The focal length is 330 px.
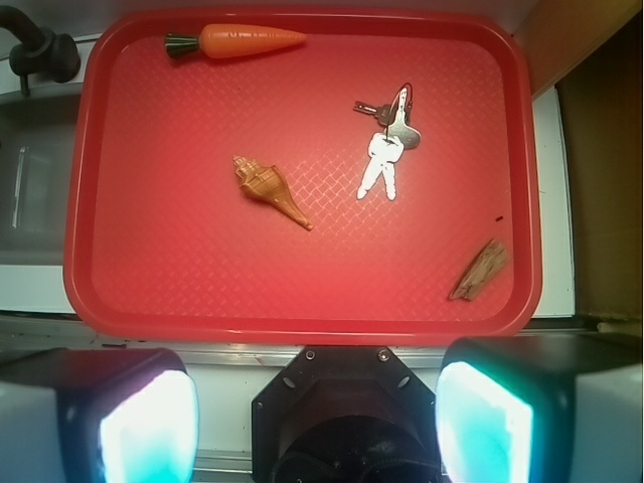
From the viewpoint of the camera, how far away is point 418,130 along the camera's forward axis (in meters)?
0.304

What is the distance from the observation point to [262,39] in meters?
0.298

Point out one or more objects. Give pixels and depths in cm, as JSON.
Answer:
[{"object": "wood chip", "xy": [480, 271], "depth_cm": 28.5}, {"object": "tray", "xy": [302, 327], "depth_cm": 28.2}]

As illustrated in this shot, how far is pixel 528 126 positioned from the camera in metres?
0.290

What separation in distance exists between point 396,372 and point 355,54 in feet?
0.948

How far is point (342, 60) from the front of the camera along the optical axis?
0.309 metres

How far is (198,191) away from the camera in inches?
11.87

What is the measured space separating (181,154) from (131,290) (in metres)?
0.132

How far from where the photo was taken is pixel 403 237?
11.66 inches

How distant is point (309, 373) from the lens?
0.264 meters

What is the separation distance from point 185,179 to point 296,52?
160 millimetres

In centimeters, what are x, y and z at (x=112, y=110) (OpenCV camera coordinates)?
(-18.7, -13.1, 30.8)

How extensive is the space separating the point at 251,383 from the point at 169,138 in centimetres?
23.9

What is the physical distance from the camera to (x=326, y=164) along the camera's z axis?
0.302 meters

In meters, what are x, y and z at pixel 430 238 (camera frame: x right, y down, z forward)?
(0.111, -0.006, 0.296)
